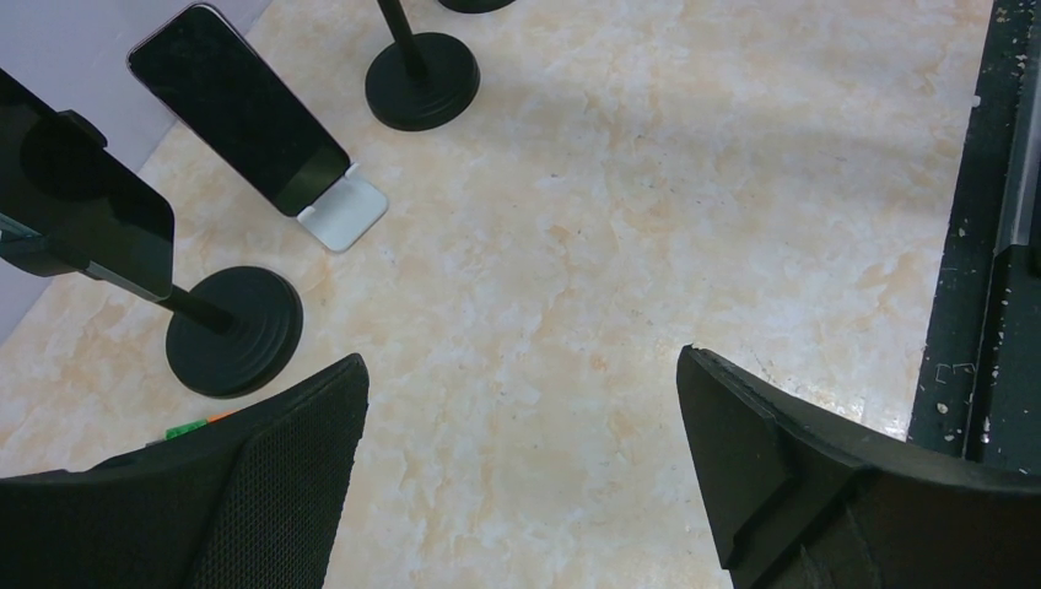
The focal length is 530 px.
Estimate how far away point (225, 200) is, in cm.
49.9
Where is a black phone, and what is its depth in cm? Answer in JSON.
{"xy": [197, 64], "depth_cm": 35.8}
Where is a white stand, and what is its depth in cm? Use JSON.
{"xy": [349, 209], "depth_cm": 46.6}
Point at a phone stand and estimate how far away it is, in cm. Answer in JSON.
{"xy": [424, 73], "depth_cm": 50.1}
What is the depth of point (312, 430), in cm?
10.6
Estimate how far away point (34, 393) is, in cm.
44.5
